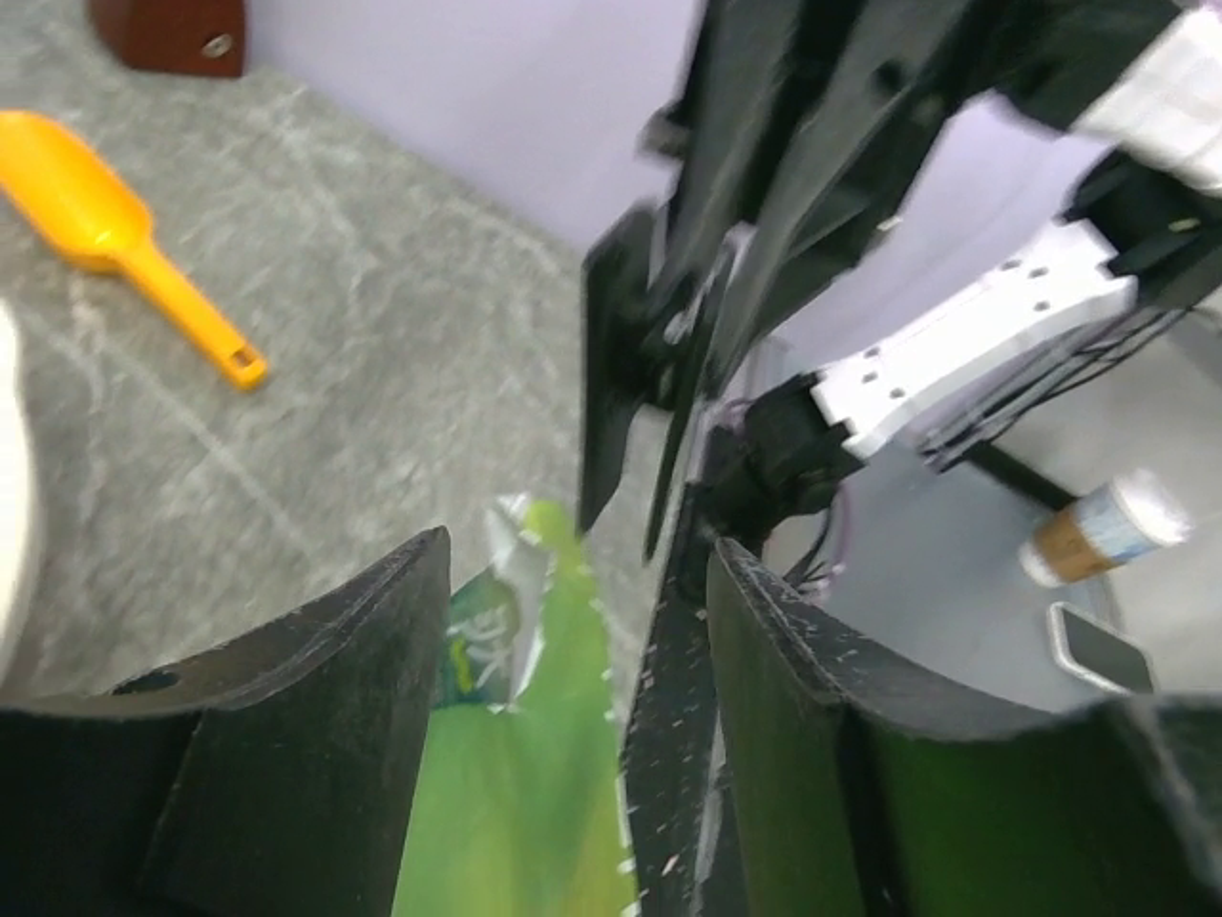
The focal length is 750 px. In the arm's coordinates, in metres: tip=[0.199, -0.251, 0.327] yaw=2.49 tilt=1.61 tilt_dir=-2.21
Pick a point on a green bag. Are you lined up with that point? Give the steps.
Green bag: at (520, 822)
Spot straight below the gripper: (320, 883)
Gap right in the picture ≈ 0.038 m
Gap up in the picture ≈ -0.012 m (measured in the arm's xy plane; from this camera angle, the point appears above the landing spot)
Picture right, in the arm's axes = (cos(yaw), sin(yaw)) = (cos(2.49), sin(2.49)) = (-0.795, 0.606)
Picture up, in the arm's axes = (-sin(yaw), cos(yaw)) = (-0.606, -0.795)
Move = gap right * picture right + gap up * picture up = 0.038 * (-0.795, 0.606) + (-0.012) * (-0.606, -0.795) = (-0.023, 0.033) m
Goal = tip + move = (0.199, -0.251) + (-0.023, 0.033) = (0.176, -0.218) m
Distance to move = sqrt((-0.023)^2 + 0.033^2) = 0.040 m
Lined up (within 0.02 m)? 0.040 >= 0.02, so no
